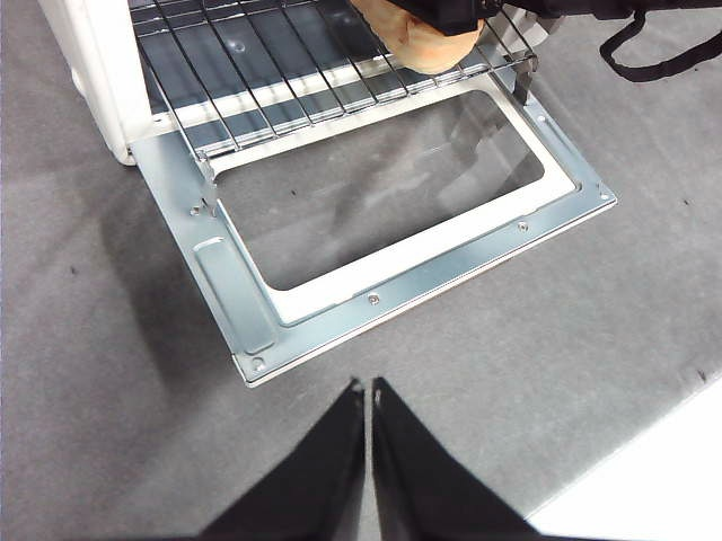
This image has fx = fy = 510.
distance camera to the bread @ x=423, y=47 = 319 millimeters.
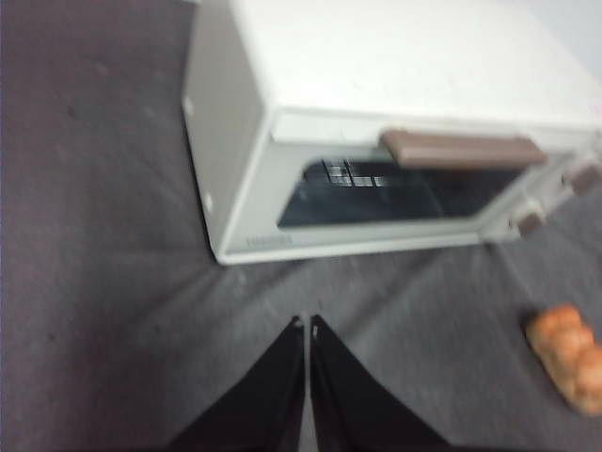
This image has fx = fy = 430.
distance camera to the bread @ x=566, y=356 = 416 millimeters.
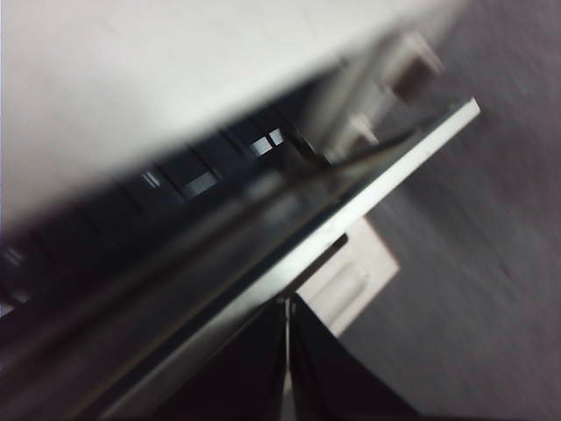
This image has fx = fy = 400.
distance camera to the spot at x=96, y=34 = 118 millimeters.
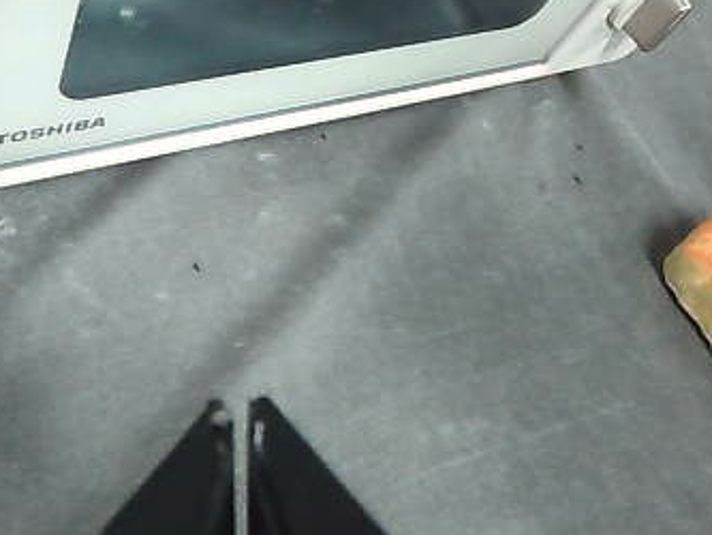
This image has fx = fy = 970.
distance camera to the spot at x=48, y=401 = 345 millimeters.
